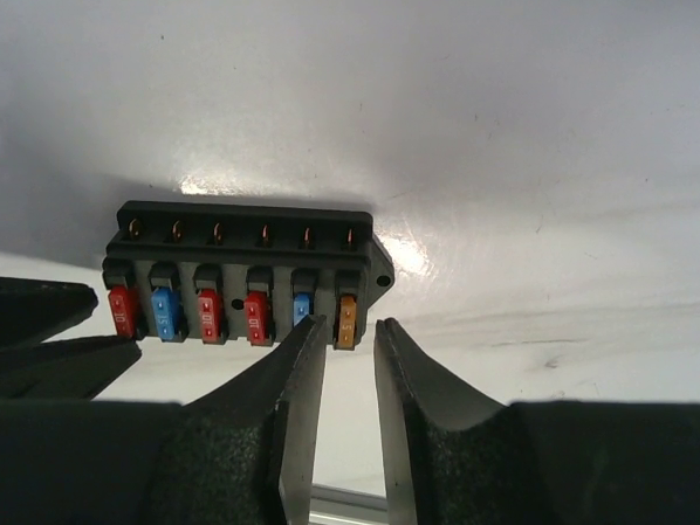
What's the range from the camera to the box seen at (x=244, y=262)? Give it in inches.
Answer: About 6.0 inches.
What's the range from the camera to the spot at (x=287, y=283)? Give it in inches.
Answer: About 6.1 inches.
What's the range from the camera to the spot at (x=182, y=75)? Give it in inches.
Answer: About 5.9 inches.
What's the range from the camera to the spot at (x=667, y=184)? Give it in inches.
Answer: About 6.5 inches.
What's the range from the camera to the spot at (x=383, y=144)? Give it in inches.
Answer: About 6.3 inches.
